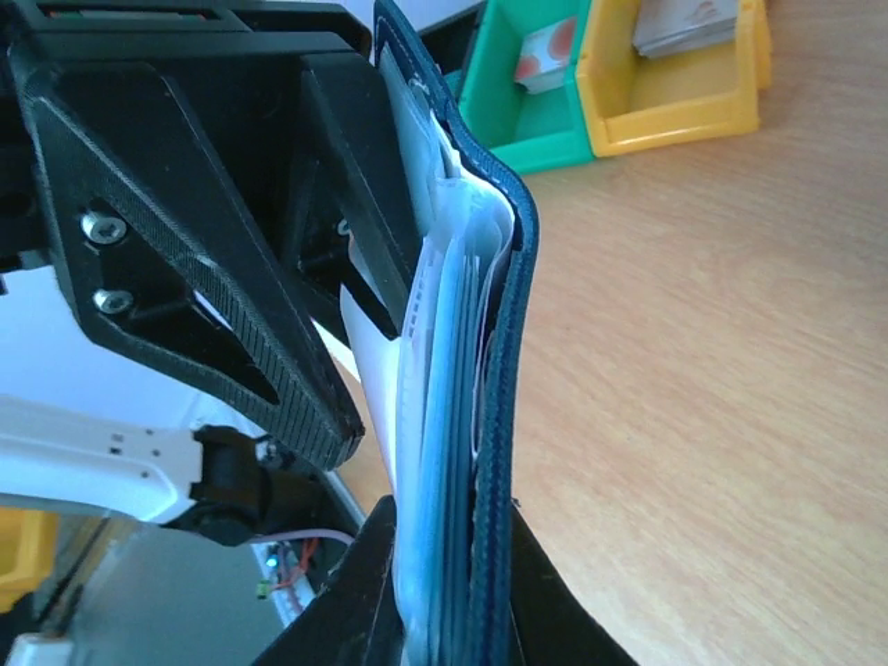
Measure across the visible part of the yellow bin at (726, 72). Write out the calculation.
True size: about 13.7 cm
Edges: (576, 78), (770, 78)
Size in pixels = 770 - 576 = 194 px
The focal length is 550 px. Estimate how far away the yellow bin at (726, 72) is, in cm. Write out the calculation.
Distance from the camera = focal length * true size / size in pixels = 550 * 13.7 / 194 = 38.8 cm
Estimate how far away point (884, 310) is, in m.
0.31
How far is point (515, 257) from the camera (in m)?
0.08
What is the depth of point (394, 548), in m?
0.07
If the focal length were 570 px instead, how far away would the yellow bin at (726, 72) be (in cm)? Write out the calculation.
Distance from the camera = focal length * true size / size in pixels = 570 * 13.7 / 194 = 40.3 cm
